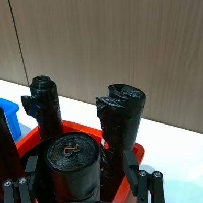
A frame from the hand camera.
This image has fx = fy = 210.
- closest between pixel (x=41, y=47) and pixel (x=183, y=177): pixel (x=183, y=177)
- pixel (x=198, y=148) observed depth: 39.9 cm
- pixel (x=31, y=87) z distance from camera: 29.0 cm
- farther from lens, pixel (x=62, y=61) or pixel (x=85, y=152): pixel (x=62, y=61)
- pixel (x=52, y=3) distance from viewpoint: 44.4 cm
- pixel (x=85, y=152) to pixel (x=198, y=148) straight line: 30.2 cm
